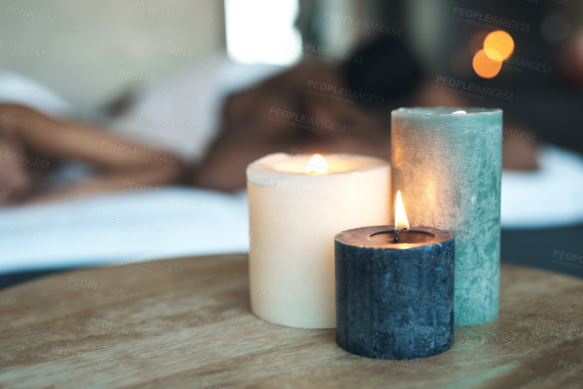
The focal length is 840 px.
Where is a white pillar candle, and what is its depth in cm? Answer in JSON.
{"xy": [306, 230], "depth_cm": 53.1}
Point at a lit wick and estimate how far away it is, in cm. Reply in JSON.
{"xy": [400, 217], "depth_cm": 49.5}
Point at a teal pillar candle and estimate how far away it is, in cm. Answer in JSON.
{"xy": [456, 192], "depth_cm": 52.0}
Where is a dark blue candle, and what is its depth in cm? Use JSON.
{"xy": [394, 291], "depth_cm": 47.0}
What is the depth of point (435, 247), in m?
0.472
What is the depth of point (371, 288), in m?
0.473
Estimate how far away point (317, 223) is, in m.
0.530
